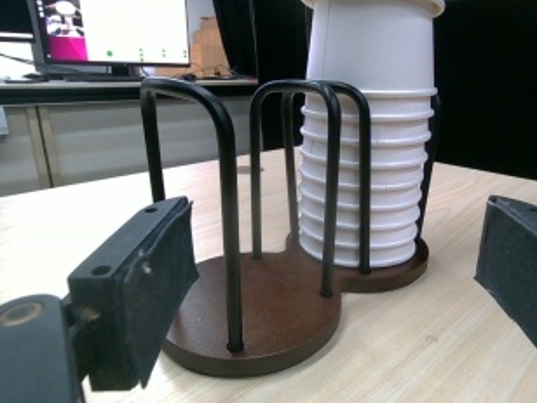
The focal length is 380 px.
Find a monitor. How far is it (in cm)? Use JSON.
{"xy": [108, 25], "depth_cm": 158.9}
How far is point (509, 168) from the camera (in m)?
0.73
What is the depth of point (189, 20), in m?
2.05
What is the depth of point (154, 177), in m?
0.19
